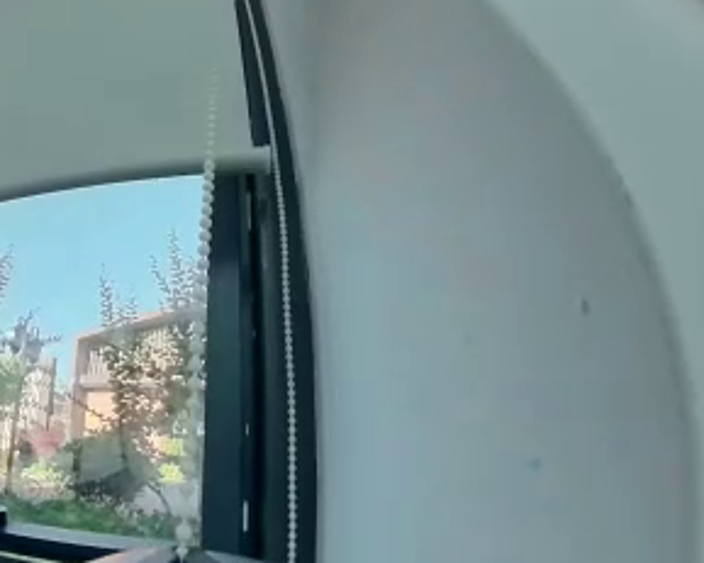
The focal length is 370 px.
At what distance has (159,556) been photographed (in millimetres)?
70

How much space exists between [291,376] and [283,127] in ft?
0.821

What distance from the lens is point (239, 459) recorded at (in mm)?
251

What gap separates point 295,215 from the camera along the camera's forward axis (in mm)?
321

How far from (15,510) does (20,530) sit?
3.1 cm

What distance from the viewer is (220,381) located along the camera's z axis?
275mm

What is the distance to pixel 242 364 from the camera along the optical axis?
0.942 ft

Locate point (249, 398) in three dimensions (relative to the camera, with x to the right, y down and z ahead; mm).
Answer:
(-77, 92, 277)

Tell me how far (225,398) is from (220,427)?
24 mm

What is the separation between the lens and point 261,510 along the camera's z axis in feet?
0.786

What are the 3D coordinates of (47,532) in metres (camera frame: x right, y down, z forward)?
(-0.304, 0.266, 0.236)

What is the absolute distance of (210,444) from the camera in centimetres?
25.0

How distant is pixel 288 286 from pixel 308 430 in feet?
0.357

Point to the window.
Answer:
(49, 403)

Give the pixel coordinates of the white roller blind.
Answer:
(15, 101)

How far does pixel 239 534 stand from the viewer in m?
0.224
